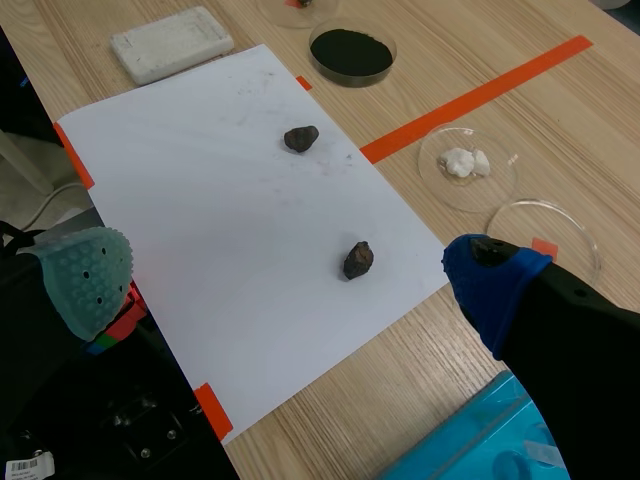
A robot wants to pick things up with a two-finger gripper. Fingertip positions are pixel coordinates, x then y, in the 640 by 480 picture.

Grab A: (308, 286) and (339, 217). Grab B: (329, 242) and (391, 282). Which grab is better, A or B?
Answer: B

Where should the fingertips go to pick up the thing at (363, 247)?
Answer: [[333, 253], [383, 272]]

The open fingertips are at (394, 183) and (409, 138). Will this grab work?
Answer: No

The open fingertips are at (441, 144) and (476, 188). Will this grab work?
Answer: Yes

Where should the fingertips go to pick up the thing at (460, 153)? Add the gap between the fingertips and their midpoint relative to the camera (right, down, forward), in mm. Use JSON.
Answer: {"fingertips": [[418, 165], [508, 163]], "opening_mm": 82, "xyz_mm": [121, -64, 343]}

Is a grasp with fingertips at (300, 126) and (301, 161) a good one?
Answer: Yes

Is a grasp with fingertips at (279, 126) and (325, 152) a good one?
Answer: Yes

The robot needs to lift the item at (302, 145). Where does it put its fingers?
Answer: [[273, 134], [326, 151]]

